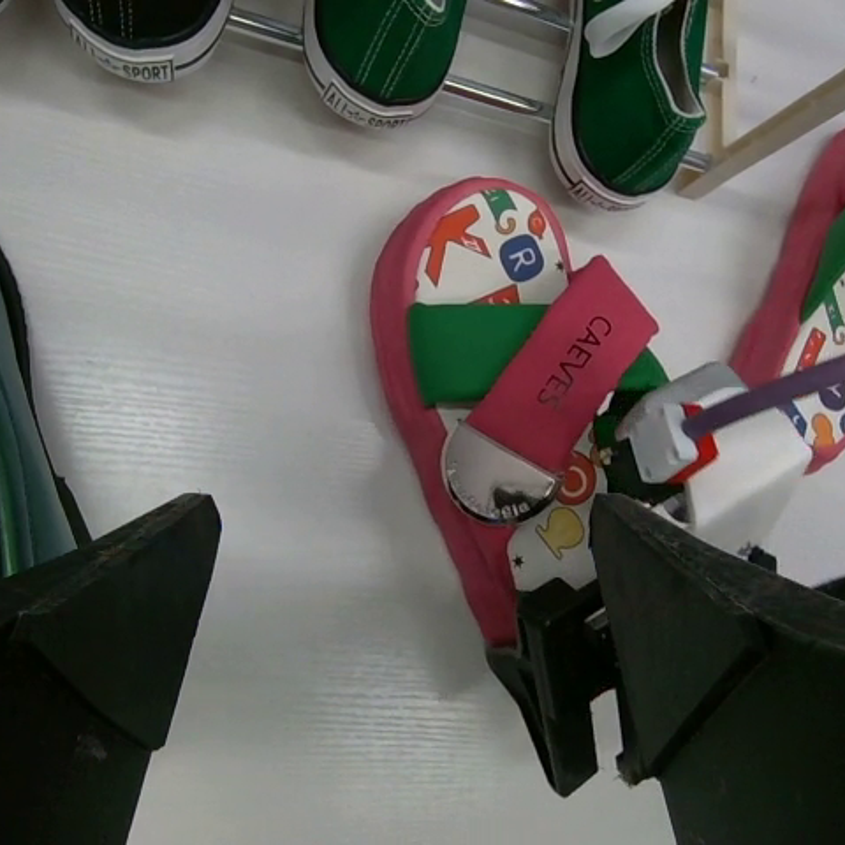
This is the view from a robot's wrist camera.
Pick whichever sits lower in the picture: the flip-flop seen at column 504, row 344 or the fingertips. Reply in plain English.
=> In the picture, the fingertips appear lower than the flip-flop seen at column 504, row 344.
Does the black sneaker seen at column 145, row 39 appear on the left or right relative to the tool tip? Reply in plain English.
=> The black sneaker seen at column 145, row 39 is positioned to the gripper's left.
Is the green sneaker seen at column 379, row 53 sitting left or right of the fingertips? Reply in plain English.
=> Relative to the end effector, the green sneaker seen at column 379, row 53 falls on the left.
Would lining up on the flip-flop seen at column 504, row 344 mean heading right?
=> Yep
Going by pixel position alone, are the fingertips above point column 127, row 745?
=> Yep.
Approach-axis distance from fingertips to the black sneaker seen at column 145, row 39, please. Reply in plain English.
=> The along-axis distance from the fingertips to the black sneaker seen at column 145, row 39 works out to 196 mm.
